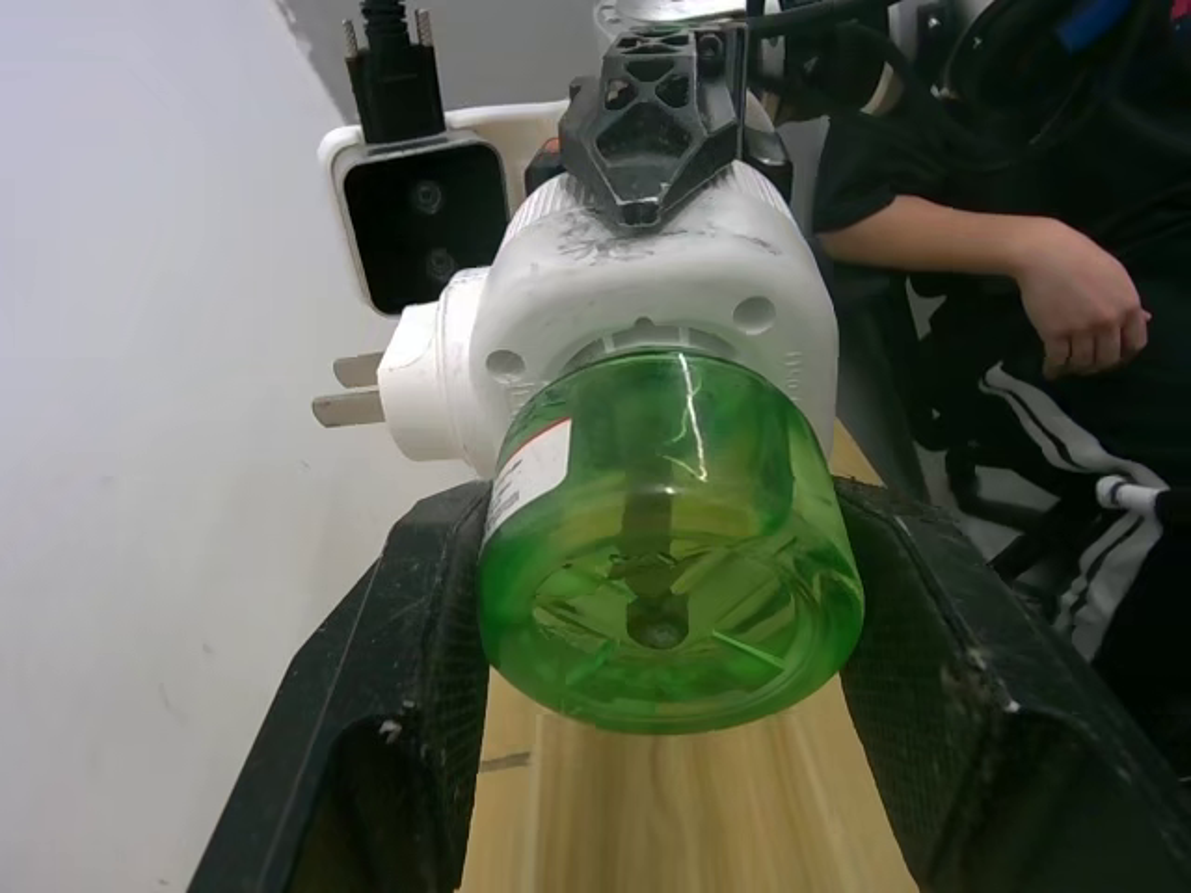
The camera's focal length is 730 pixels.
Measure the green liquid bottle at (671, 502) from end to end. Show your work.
Physical size ≈ 4.4 cm
Endpoints: (671, 350), (671, 732)
Size in pixels = 732 - 350 = 382 px
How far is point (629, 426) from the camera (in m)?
0.077
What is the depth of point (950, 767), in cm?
6.2
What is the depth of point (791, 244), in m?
0.091
